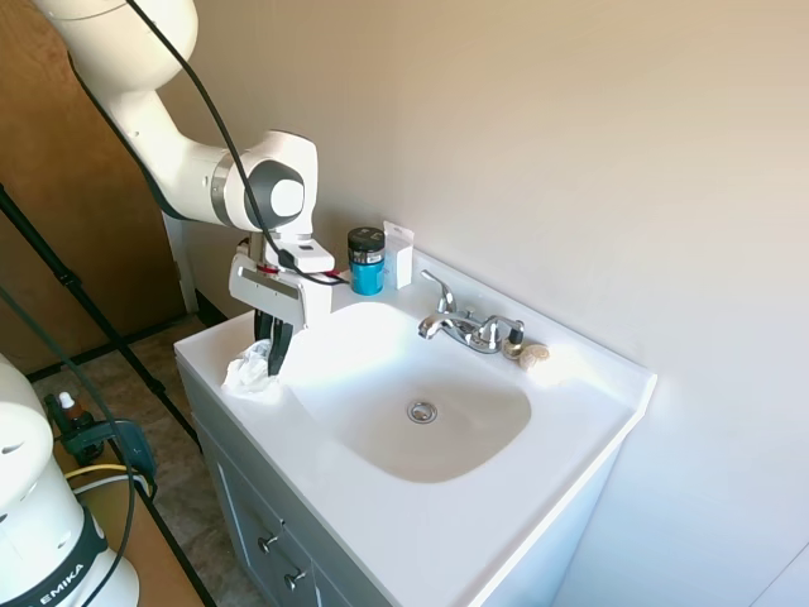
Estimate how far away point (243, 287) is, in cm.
75.4
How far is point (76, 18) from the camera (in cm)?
36.4
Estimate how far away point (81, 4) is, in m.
0.35
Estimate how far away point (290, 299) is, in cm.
68.3
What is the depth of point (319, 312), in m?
0.67
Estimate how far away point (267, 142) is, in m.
0.62
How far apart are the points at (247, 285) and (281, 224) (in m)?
0.17
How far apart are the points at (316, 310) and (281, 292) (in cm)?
6.6
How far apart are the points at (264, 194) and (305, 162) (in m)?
0.11
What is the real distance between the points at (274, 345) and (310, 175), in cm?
25.3
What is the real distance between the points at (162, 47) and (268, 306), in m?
0.38
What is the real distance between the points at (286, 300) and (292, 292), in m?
0.02
